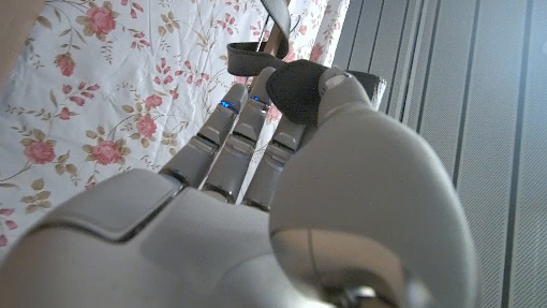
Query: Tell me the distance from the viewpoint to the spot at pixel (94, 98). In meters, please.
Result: 0.548m
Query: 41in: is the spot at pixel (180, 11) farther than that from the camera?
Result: Nope
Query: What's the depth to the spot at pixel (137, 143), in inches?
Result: 24.0in
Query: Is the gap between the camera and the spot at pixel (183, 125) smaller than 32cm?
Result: Nope
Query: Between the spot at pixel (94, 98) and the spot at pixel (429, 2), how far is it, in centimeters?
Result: 201.7cm
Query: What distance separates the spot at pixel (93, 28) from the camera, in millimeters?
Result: 539mm
